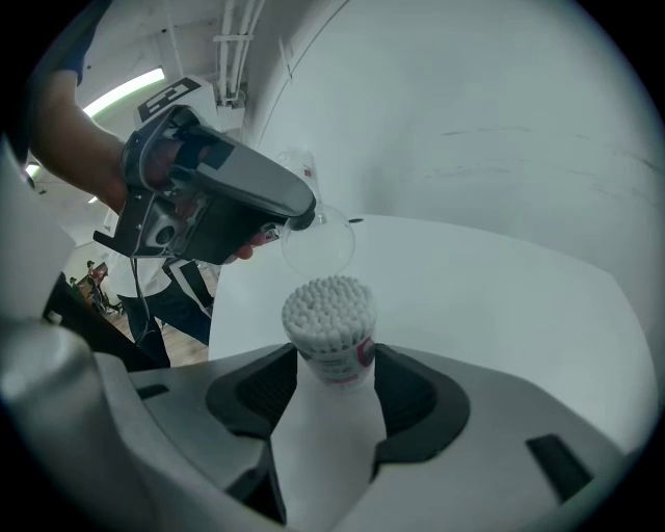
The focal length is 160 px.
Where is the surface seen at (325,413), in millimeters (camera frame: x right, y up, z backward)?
(-7, -118, -99)

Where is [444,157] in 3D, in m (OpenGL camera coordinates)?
(0.437, 0.434, -0.474)

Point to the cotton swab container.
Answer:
(330,323)

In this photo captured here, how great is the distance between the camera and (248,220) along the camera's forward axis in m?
0.115

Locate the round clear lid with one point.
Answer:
(319, 241)

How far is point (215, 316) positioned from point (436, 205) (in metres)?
0.827

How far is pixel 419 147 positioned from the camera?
1.759ft

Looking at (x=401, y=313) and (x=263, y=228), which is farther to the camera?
(x=401, y=313)

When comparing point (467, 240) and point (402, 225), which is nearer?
point (467, 240)

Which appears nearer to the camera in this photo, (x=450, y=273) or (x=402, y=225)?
(x=450, y=273)

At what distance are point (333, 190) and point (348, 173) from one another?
0.262 meters

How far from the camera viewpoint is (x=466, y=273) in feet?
0.666

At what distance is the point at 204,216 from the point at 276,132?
2.445 meters

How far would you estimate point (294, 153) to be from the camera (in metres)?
1.214

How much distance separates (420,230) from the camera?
0.401 meters

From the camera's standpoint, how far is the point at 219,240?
118mm

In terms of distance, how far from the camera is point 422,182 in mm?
603

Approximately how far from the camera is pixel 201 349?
1.109m

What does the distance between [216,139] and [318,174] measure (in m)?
1.452

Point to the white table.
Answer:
(499,282)
